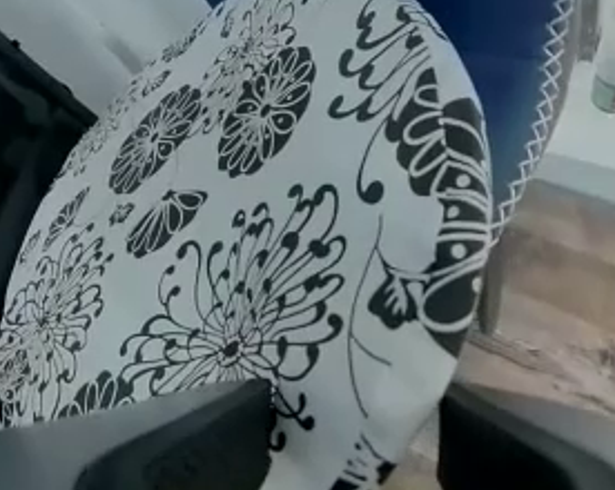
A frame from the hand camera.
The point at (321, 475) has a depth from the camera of 0.104 m.
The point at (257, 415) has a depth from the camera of 0.103 m.
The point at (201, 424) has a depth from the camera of 0.081 m.
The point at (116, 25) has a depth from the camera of 0.529 m.
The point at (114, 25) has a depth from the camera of 0.527 m.
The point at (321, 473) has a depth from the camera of 0.104 m.
